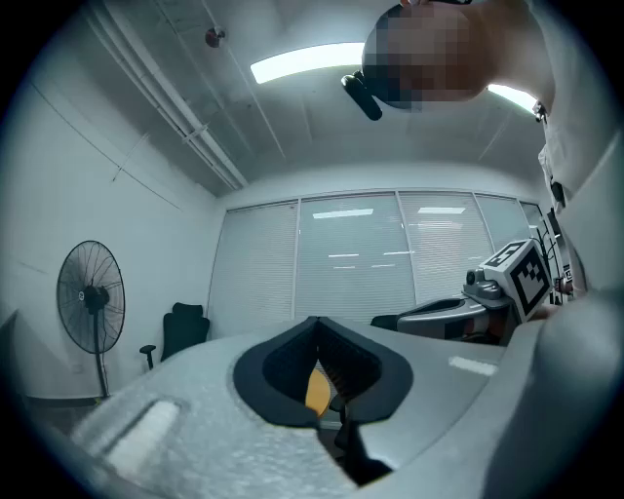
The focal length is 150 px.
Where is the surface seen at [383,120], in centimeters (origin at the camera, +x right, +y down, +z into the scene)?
(101.0, -183.6, 161.4)

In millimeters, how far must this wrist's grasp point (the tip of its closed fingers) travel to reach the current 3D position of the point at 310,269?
1296

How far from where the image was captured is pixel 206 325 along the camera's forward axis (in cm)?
135.5

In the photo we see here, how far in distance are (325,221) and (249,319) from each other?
129.3 centimetres

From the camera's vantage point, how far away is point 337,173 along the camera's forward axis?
1.678m

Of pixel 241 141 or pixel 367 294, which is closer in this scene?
pixel 367 294

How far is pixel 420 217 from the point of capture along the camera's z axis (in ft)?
4.294

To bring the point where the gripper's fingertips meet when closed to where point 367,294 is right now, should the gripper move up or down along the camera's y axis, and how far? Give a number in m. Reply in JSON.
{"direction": "down", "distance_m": 0.368}

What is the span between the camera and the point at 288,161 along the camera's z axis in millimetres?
1933

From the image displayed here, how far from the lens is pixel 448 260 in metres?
1.119

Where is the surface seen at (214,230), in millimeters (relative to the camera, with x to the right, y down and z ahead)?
(-1392, -231, 1820)

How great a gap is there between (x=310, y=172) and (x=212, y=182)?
1.530 metres

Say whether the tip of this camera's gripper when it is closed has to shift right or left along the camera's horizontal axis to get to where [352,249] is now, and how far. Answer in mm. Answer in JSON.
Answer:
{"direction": "right", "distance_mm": 360}

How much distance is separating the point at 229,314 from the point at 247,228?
1.029 m

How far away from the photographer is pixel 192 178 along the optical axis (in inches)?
60.97

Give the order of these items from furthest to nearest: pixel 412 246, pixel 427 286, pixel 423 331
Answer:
pixel 412 246 > pixel 427 286 > pixel 423 331

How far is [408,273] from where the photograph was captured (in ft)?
3.899

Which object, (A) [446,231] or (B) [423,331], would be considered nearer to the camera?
(B) [423,331]

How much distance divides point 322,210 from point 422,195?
1.154m

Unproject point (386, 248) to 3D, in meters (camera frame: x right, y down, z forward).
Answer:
(0.687, 0.010, 1.304)

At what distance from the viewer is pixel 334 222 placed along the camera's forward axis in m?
1.496

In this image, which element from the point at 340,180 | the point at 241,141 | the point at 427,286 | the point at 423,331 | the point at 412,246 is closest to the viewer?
the point at 423,331

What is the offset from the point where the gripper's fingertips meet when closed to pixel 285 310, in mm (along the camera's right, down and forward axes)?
(-279, 551, 1210)

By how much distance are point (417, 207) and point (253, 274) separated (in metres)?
1.912

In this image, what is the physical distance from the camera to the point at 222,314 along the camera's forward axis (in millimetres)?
1430

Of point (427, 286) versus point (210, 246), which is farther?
point (210, 246)

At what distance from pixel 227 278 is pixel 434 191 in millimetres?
2592
